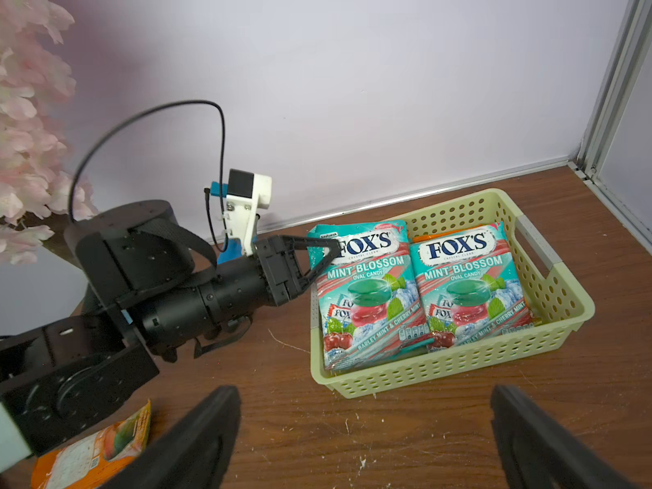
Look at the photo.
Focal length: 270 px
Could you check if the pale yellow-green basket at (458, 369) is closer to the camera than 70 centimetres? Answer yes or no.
Yes.
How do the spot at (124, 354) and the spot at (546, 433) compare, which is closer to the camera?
The spot at (546, 433).
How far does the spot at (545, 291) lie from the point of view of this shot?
Around 30.6 centimetres.
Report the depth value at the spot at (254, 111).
Around 49.1 centimetres.
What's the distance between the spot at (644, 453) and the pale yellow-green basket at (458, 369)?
Around 17.0 centimetres.
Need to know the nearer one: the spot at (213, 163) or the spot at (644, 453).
The spot at (644, 453).
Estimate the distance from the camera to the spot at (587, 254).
Around 36.4 centimetres.
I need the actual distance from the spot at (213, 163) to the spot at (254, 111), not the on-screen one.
Around 14.3 centimetres.
